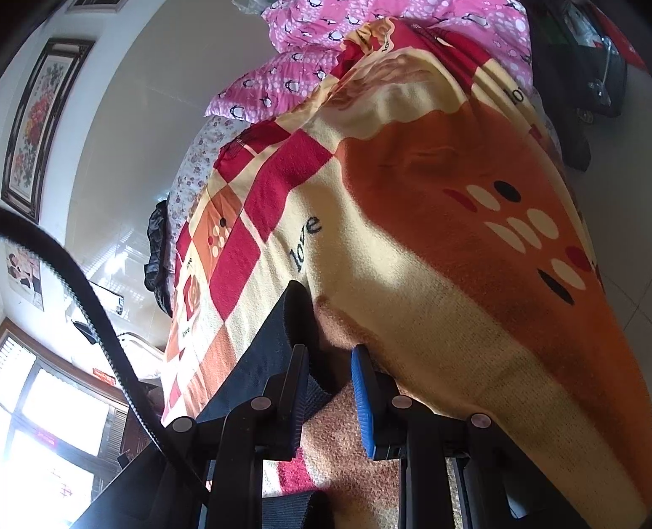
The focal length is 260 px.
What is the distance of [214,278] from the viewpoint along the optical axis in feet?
1.198

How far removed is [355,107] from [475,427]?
1.069 ft

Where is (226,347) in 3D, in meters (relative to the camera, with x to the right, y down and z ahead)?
(-0.137, 0.113, 0.326)

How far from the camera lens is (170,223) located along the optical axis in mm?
997

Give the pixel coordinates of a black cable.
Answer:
(92, 308)

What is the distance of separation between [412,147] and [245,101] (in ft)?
2.687

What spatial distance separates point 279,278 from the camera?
26.0cm

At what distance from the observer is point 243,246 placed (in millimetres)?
319

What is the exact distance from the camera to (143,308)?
145.7 centimetres

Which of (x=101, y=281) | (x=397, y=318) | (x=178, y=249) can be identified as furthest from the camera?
(x=101, y=281)

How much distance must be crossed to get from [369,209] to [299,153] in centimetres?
14.1

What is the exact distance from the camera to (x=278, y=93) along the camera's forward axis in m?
0.764

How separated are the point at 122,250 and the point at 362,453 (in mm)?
1694

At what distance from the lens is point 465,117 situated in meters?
0.226

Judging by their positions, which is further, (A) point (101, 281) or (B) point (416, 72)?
(A) point (101, 281)

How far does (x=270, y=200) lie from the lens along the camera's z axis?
11.34 inches

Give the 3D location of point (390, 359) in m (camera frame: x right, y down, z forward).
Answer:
(0.029, 0.043, 0.110)

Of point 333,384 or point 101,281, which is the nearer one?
point 333,384
